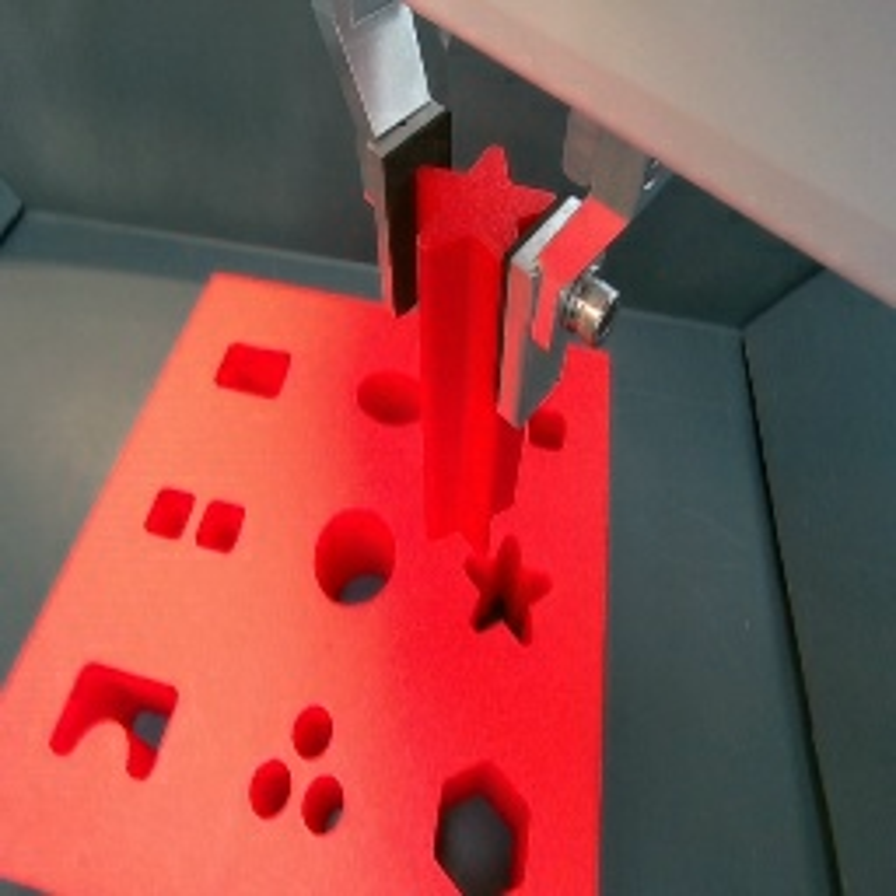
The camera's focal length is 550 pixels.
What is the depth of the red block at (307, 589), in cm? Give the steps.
Physical span: about 23.2 cm
Edge pixels: (56, 584), (602, 595)
Apparent span = sqrt((602 - 56)^2 + (595 - 584)^2) = 546 px
Depth = focal length * physical span / apparent span = 550 * 23.2 / 546 = 23.4 cm
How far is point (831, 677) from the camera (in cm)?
25.0
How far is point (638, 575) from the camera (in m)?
0.290
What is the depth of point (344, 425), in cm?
26.9
